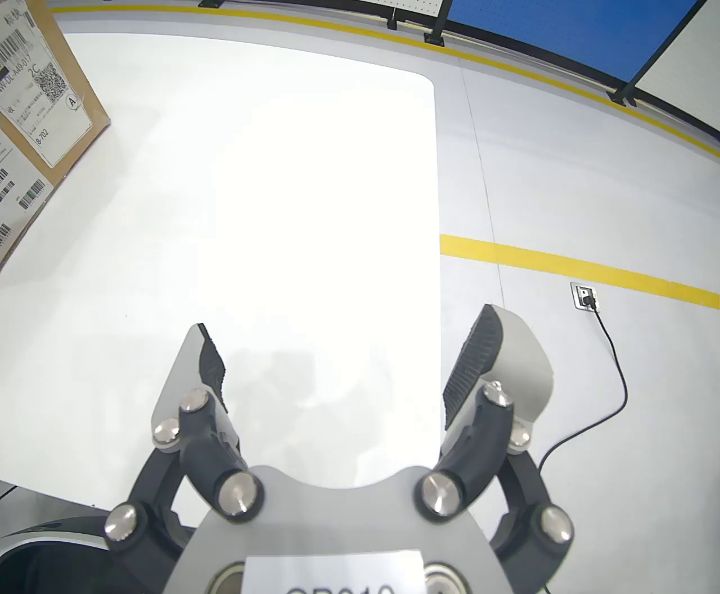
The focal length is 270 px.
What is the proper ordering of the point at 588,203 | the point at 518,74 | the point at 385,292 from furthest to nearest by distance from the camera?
1. the point at 518,74
2. the point at 588,203
3. the point at 385,292

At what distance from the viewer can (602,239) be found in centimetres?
122.0

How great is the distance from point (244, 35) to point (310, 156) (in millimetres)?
1970

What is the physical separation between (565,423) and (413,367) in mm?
909

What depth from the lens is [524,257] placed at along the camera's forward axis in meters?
1.081

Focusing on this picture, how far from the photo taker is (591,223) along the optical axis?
125.4 centimetres

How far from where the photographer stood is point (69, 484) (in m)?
0.174

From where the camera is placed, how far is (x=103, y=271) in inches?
9.30

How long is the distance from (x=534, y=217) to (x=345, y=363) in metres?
1.361

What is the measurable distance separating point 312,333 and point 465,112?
5.941 feet

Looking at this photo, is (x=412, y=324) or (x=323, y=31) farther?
(x=323, y=31)

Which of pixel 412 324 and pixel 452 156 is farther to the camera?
pixel 452 156

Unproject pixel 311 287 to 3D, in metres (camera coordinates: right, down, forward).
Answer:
(-0.038, -0.005, 0.252)

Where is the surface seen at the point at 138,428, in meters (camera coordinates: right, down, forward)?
(-0.158, 0.100, 0.196)

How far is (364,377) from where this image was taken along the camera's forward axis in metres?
0.228

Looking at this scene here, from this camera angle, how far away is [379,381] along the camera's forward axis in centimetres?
22.8

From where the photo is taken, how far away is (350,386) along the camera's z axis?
22.3cm
